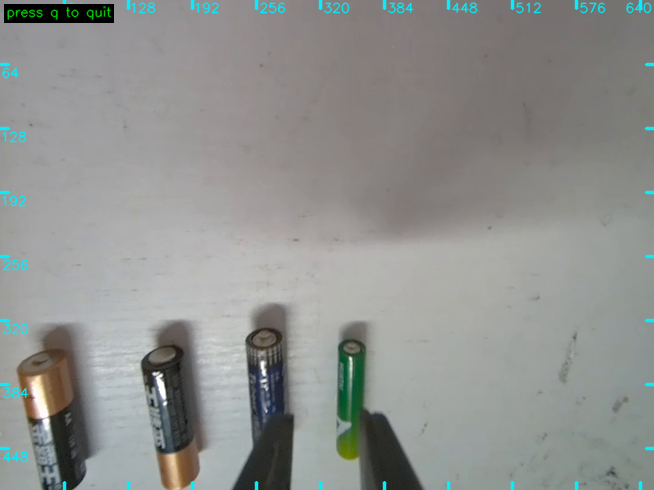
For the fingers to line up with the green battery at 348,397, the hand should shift 0.9 centimetres to the right.
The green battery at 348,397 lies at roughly 14.0 centimetres from the camera.
